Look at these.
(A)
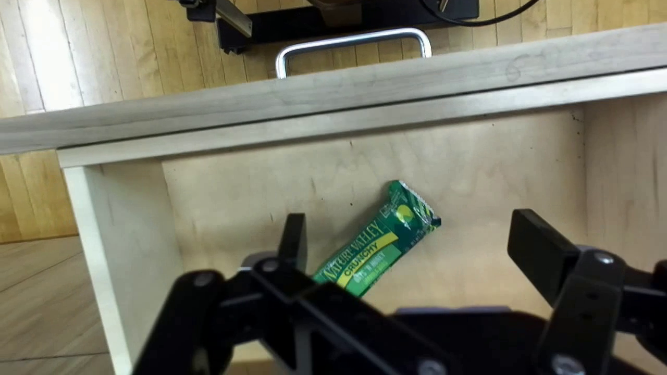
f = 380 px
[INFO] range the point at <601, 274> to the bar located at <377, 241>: 17.8 centimetres
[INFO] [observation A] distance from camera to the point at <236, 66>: 89.0 centimetres
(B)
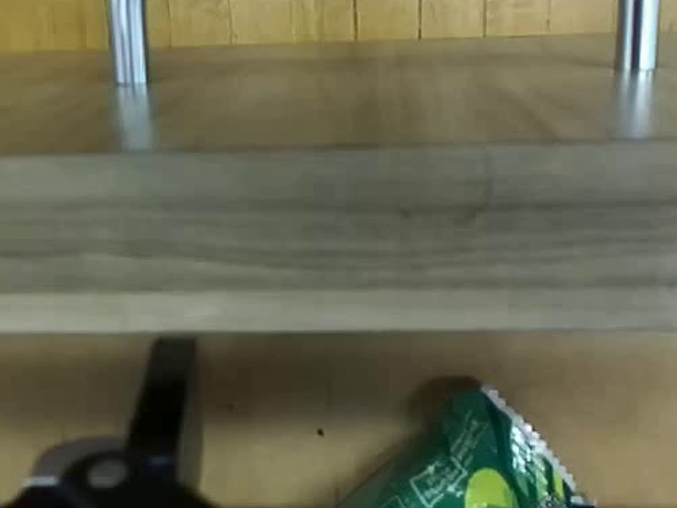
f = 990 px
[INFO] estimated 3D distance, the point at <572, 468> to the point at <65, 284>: 17.1 centimetres
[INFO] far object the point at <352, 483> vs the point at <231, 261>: the point at <352, 483>
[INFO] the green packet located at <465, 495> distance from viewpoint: 23.0 centimetres
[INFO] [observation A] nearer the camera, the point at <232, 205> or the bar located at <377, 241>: the bar located at <377, 241>
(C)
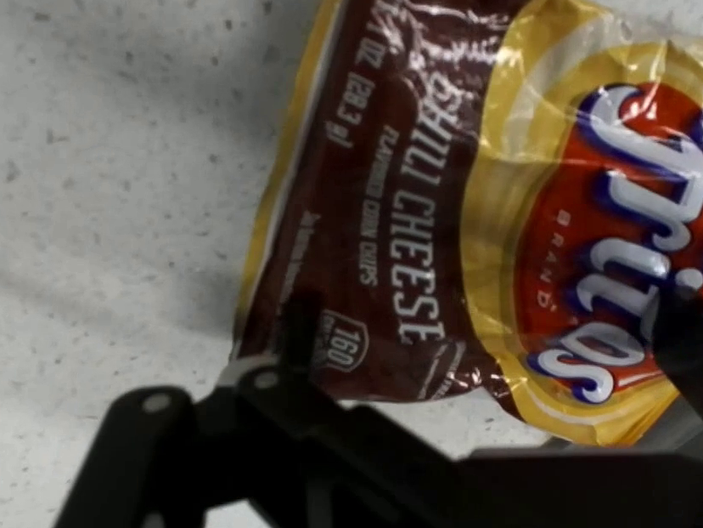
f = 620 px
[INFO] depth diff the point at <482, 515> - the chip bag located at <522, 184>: -6.5 centimetres
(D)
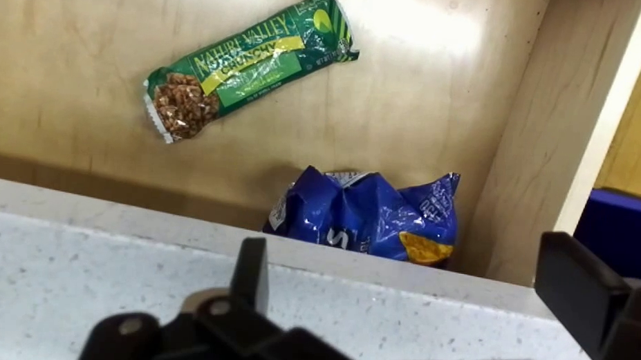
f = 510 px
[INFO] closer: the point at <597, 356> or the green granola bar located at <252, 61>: the point at <597, 356>
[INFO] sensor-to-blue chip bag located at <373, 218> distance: 30.7 centimetres
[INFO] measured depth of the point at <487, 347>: 22.4 centimetres
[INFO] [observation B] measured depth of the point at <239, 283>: 12.7 centimetres
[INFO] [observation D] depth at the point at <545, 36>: 34.3 centimetres
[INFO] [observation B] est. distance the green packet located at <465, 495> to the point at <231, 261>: 12.5 centimetres
